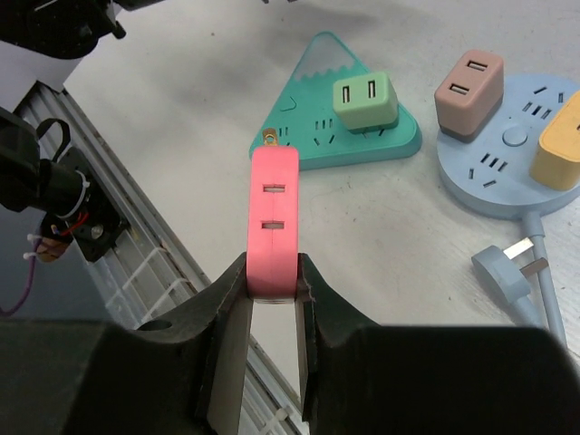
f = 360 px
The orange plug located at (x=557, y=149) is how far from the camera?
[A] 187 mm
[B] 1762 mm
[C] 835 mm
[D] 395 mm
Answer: A
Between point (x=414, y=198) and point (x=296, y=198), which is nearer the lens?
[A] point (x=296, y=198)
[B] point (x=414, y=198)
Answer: A
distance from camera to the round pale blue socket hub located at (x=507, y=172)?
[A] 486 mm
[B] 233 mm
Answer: B
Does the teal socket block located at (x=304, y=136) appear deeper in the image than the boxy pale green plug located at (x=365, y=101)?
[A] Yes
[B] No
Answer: A
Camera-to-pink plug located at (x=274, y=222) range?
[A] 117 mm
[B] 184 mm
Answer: A
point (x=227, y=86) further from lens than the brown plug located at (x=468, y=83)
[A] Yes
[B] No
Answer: A
